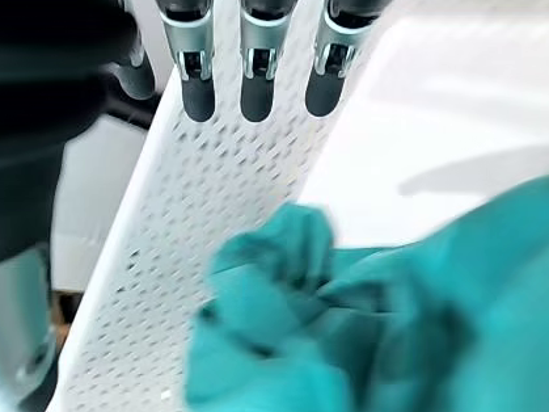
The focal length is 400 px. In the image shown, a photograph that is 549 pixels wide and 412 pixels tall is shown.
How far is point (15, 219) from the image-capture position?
8.6 cm

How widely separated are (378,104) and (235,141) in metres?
0.113

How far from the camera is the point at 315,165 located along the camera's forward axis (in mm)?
315

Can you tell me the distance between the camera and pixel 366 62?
314 millimetres

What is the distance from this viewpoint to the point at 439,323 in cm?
14.9

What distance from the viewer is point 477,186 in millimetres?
237

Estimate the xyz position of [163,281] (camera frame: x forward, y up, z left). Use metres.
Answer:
(0.260, -0.051, 0.075)

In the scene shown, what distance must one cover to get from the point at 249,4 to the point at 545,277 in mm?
127

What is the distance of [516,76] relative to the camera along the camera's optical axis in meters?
0.244

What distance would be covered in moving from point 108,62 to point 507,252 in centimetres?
14.3

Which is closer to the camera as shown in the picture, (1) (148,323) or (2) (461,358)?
(2) (461,358)

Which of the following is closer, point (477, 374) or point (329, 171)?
point (477, 374)

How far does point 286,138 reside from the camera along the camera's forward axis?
286mm

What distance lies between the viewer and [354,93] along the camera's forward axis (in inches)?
12.39

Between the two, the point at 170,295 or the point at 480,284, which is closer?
the point at 480,284

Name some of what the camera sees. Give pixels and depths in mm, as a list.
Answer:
- teal cloth (480, 315): 145 mm

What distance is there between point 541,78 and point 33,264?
26.5 cm

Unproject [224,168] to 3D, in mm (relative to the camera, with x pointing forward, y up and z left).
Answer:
(262, 25, 33)
